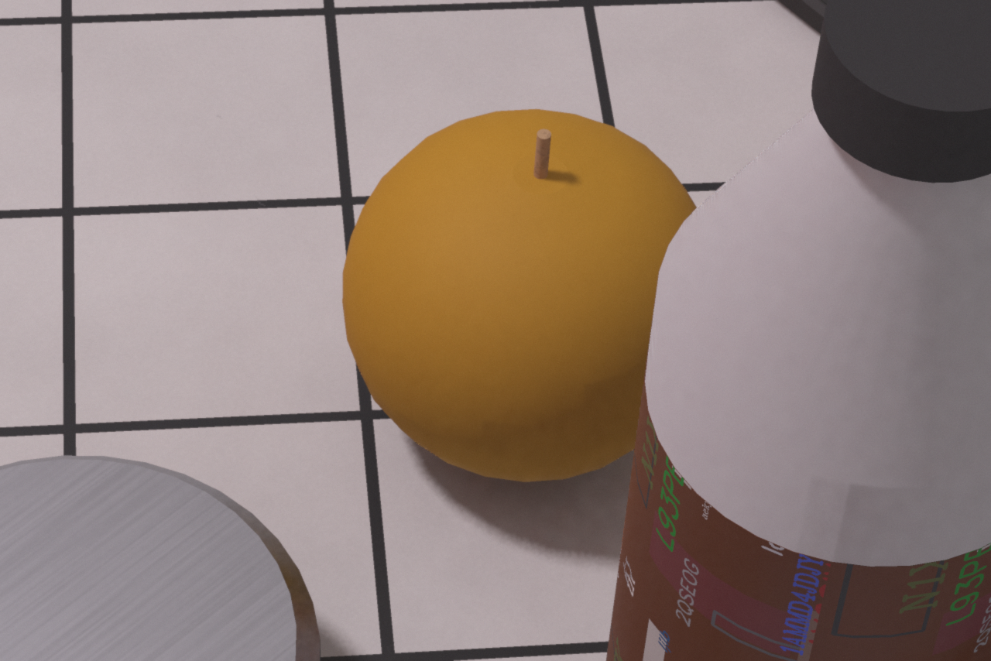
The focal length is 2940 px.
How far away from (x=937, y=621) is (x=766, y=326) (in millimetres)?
58

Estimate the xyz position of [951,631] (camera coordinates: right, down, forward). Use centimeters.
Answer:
(6.7, 4.4, 43.3)

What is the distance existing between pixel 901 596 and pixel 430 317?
0.127 metres

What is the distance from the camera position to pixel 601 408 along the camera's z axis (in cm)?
52.3

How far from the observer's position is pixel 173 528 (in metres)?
0.506

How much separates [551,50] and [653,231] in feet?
0.403

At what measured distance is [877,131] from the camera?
1.235ft

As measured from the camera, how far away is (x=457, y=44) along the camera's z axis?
2.093 feet

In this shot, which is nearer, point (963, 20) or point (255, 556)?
point (963, 20)

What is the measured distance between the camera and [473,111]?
0.625m

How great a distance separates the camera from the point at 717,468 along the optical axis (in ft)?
1.360

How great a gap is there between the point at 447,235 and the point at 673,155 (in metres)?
0.111

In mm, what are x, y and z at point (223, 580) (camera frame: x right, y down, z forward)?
(-46, 42, 499)

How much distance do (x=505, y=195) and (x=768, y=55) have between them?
0.137 m

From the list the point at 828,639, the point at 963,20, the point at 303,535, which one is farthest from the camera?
the point at 303,535

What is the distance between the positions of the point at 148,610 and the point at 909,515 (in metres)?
0.146

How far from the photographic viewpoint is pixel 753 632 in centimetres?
43.4

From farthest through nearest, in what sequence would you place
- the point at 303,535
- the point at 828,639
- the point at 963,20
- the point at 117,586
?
the point at 303,535, the point at 117,586, the point at 828,639, the point at 963,20

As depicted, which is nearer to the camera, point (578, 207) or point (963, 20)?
point (963, 20)

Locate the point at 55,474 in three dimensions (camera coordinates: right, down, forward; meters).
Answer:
(-0.077, 0.025, 0.512)

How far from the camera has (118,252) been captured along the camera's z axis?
1.947ft

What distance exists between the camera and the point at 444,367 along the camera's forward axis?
520mm
